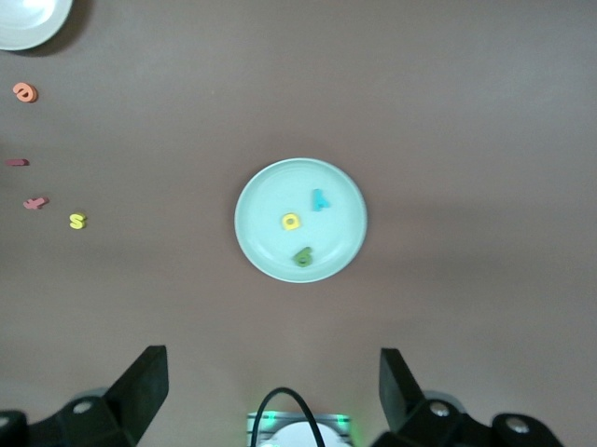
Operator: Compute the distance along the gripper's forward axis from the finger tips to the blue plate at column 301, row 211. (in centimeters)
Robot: 40.7 centimeters
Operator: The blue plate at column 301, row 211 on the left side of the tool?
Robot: no
